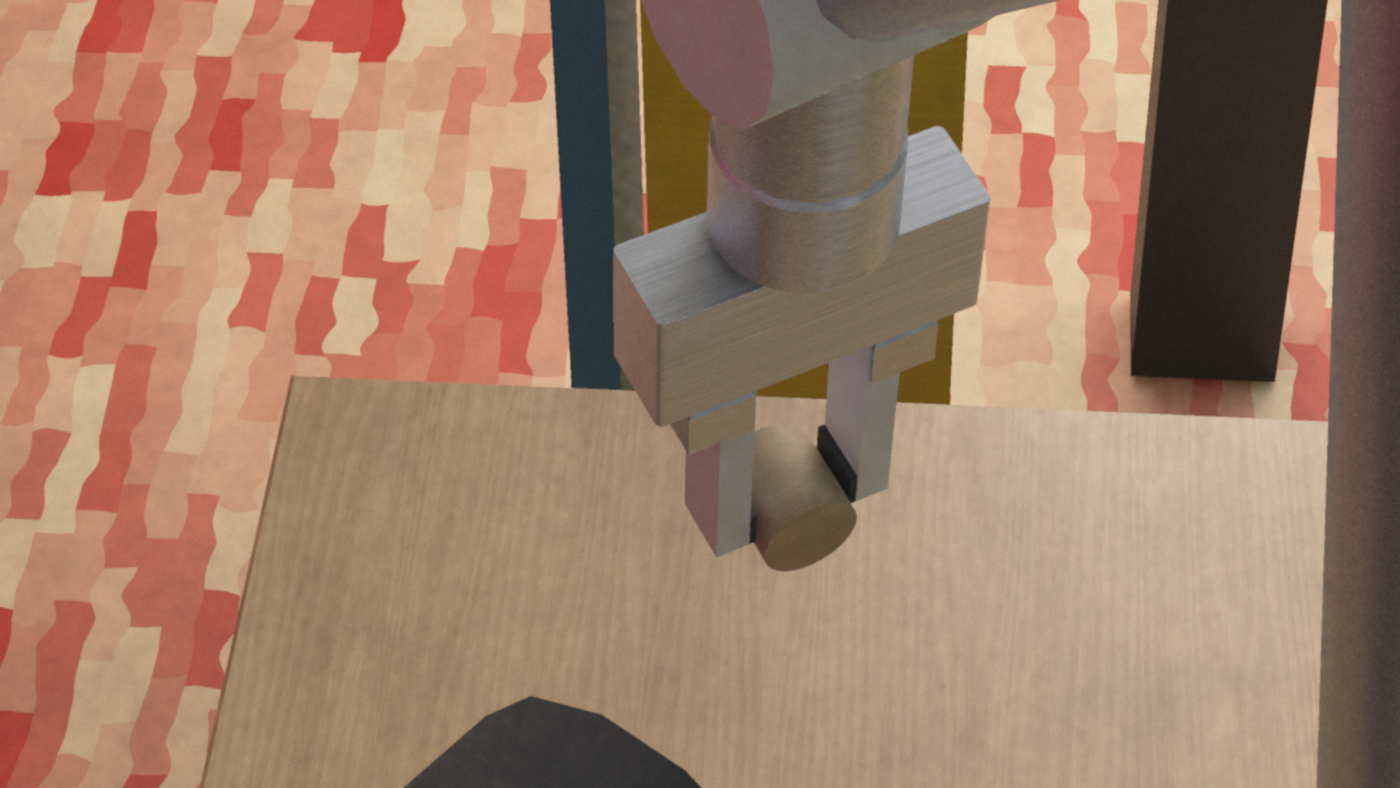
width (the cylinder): 27 mm
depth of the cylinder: 1109 mm
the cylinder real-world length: 43 mm
